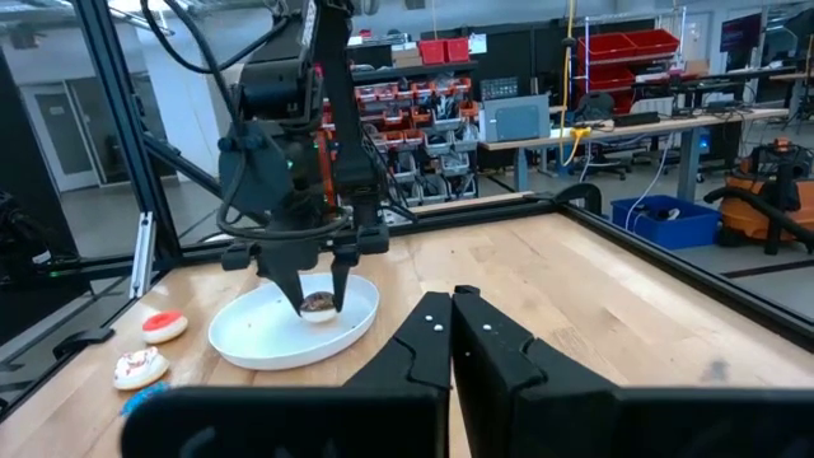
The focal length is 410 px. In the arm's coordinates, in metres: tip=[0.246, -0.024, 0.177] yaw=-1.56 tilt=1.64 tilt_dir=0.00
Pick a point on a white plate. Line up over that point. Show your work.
White plate: at (263, 339)
Going straight down, the gripper lands: below the picture
Gap right in the picture ≈ -0.196 m
Gap up in the picture ≈ 0.305 m
Picture right, in the arm's axes = (cos(yaw), sin(yaw)) = (cos(-1.56), sin(-1.56)) = (0.011, -1.000)
Picture up, in the arm's axes = (-sin(yaw), cos(yaw)) = (1.000, 0.011)
Move = gap right * picture right + gap up * picture up = -0.196 * (0.011, -1.000) + 0.305 * (1.000, 0.011) = (0.303, 0.199) m
Target = tip + move = (0.246, -0.024) + (0.303, 0.199) = (0.549, 0.175) m
Distance to move = sqrt(0.303^2 + 0.199^2) = 0.363 m
Lined up already (within 0.02 m)? 0.363 >= 0.02, so no
